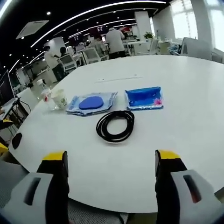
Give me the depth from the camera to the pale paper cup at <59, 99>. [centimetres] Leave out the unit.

39

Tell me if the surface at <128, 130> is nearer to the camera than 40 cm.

Yes

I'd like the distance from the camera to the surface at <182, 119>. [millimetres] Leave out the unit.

244

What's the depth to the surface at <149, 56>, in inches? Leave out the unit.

33

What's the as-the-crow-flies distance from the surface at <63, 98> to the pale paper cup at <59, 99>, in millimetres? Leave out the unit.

21

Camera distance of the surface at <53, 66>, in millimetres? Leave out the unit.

2742

